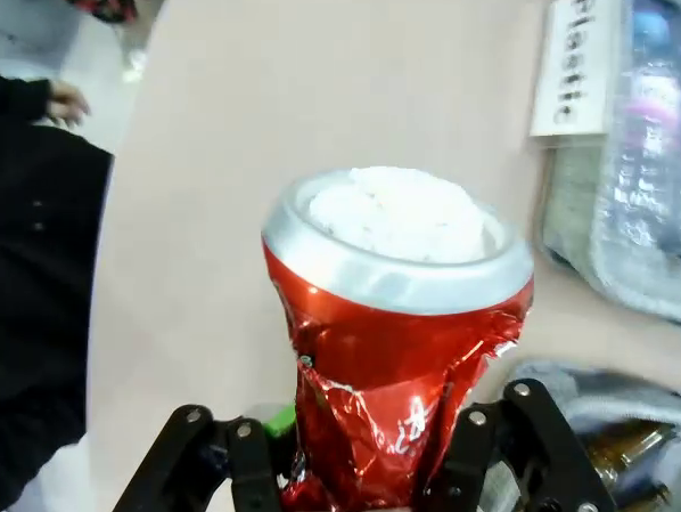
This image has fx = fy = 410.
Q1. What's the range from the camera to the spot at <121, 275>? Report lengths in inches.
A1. 11.7 in

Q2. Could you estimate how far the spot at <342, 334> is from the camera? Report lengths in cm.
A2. 8.5 cm

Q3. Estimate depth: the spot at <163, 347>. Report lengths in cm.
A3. 30.1 cm

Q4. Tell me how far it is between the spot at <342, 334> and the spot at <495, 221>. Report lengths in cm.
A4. 4.7 cm

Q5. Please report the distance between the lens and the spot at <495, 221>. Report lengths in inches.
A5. 3.8 in

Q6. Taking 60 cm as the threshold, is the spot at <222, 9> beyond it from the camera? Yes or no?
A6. No

